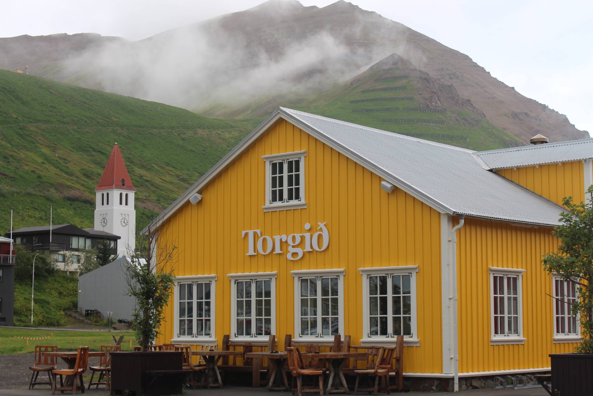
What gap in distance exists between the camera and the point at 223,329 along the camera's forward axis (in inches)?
866

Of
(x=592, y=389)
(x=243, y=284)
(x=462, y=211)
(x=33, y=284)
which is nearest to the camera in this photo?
(x=592, y=389)

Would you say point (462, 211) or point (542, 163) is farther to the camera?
point (542, 163)

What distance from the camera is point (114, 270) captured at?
2935 inches

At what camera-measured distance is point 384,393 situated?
1792 centimetres

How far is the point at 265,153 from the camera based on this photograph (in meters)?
21.9

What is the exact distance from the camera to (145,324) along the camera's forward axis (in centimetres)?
1849

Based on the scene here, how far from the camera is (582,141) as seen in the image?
24278 millimetres

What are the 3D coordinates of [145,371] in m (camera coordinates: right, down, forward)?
(-3.11, 3.55, 17.36)

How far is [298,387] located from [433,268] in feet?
12.5

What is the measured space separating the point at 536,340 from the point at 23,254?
220 feet

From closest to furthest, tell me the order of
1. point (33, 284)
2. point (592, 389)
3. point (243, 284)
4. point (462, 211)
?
1. point (592, 389)
2. point (462, 211)
3. point (243, 284)
4. point (33, 284)

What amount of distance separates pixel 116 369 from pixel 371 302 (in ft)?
19.0

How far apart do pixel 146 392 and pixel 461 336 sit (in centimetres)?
672

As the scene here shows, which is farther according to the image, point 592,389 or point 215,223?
point 215,223

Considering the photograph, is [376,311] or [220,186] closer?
[376,311]

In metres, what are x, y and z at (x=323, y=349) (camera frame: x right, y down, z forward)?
(0.63, 3.52, 19.67)

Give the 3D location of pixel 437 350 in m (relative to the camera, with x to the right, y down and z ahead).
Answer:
(2.98, 3.23, 17.86)

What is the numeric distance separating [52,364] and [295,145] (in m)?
7.79

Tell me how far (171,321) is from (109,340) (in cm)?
2031

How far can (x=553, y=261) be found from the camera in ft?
51.4

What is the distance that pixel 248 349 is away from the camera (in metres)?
21.2

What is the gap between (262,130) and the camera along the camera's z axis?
21.7 m
